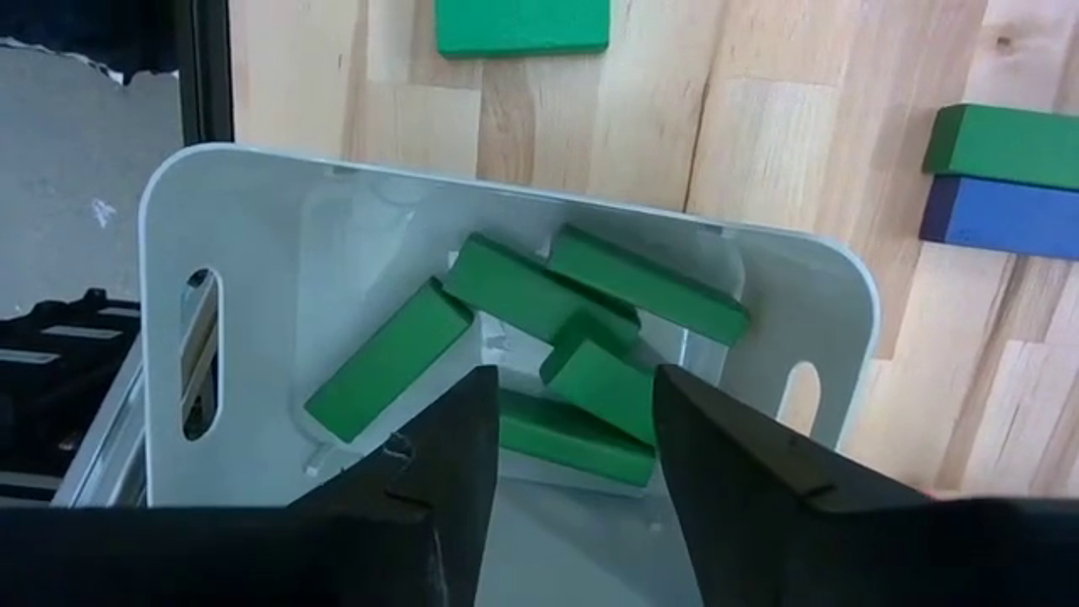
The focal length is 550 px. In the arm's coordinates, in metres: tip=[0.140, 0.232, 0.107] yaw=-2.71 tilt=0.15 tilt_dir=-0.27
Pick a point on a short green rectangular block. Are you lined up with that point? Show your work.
Short green rectangular block: at (628, 277)
Going straight down, the gripper lands at: (595, 281)
Offset right in the picture ≈ 0.012 m
Offset up in the picture ≈ 0.002 m
Picture right, in the arm's axes = (cos(yaw), sin(yaw)) = (cos(-2.71), sin(-2.71)) = (-0.908, -0.418)
Picture up, in the arm's axes = (-sin(yaw), cos(yaw)) = (0.418, -0.908)
Move = offset right * picture right + offset up * picture up = 0.012 * (-0.908, -0.418) + 0.002 * (0.418, -0.908) = (-0.010, -0.007) m
Goal = tip + move = (0.140, 0.232) + (-0.010, -0.007) = (0.130, 0.225) m
Length of the move = sqrt((-0.010)^2 + (-0.007)^2) = 0.012 m
Lined up (within 0.02 m)? 0.012 < 0.02, so yes
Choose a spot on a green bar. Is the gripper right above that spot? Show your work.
Green bar: at (499, 280)
Going straight down, the gripper lands at: (595, 281)
Offset right in the picture ≈ -0.036 m
Offset up in the picture ≈ -0.001 m
Picture right, in the arm's axes = (cos(yaw), sin(yaw)) = (cos(-2.71), sin(-2.71)) = (-0.908, -0.418)
Picture up, in the arm's axes = (-sin(yaw), cos(yaw)) = (0.418, -0.908)
Move = offset right * picture right + offset up * picture up = -0.036 * (-0.908, -0.418) + (-0.001) * (0.418, -0.908) = (0.032, 0.016) m
Goal = tip + move = (0.140, 0.232) + (0.032, 0.016) = (0.172, 0.248) m
Length of the move = sqrt(0.032^2 + 0.016^2) = 0.036 m
Lined up (within 0.02 m)? 0.036 >= 0.02, so no
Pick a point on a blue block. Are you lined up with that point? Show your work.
Blue block: at (998, 216)
Going straight down, the gripper lands at: (595, 281)
Offset right in the picture ≈ 0.144 m
Offset up in the picture ≈ 0.025 m
Picture right, in the arm's axes = (cos(yaw), sin(yaw)) = (cos(-2.71), sin(-2.71)) = (-0.908, -0.418)
Picture up, in the arm's axes = (-sin(yaw), cos(yaw)) = (0.418, -0.908)
Move = offset right * picture right + offset up * picture up = 0.144 * (-0.908, -0.418) + 0.025 * (0.418, -0.908) = (-0.120, -0.083) m
Goal = tip + move = (0.140, 0.232) + (-0.120, -0.083) = (0.020, 0.149) m
Length of the move = sqrt((-0.120)^2 + (-0.083)^2) = 0.146 m
Lined up (within 0.02 m)? 0.146 >= 0.02, so no
